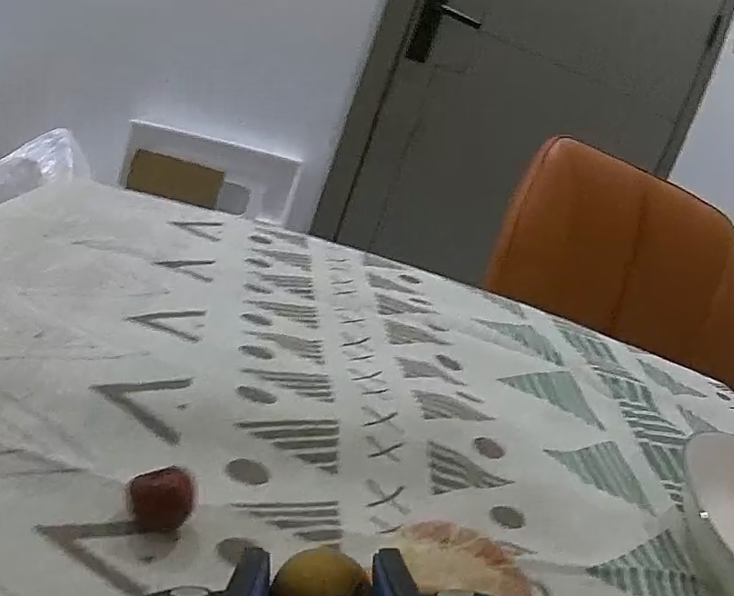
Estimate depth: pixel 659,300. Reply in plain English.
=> Roughly 90.2 centimetres from the viewpoint.
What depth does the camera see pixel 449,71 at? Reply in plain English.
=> Looks like 167.0 centimetres.
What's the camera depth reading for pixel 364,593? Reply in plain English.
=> Roughly 12.7 centimetres from the viewpoint.
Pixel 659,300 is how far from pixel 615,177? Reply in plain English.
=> 18.4 centimetres or so.
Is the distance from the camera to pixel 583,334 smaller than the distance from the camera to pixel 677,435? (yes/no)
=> No
